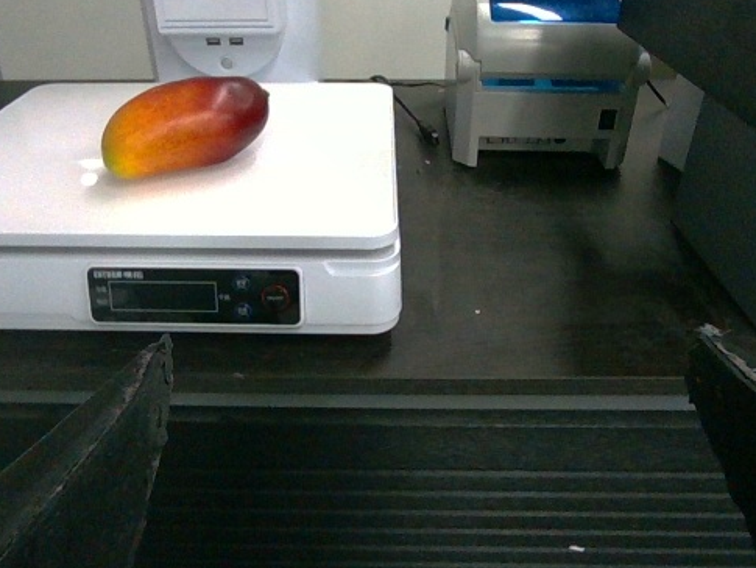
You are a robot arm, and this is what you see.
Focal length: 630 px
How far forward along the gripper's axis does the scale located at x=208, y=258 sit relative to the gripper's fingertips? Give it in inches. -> The scale located at x=208, y=258 is 9.4 inches ahead.
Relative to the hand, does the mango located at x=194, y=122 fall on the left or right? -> Going by the photo, left.
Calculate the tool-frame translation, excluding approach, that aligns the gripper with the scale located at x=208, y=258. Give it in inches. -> To line the gripper up with the scale located at x=208, y=258 in its own frame, it should move 4.2 inches to the left and 5.6 inches down.
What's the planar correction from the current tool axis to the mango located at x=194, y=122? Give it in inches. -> It's 5.0 inches to the left and 3.4 inches down in the gripper's frame.
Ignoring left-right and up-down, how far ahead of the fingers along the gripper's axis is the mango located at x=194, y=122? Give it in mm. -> Around 316 millimeters forward.
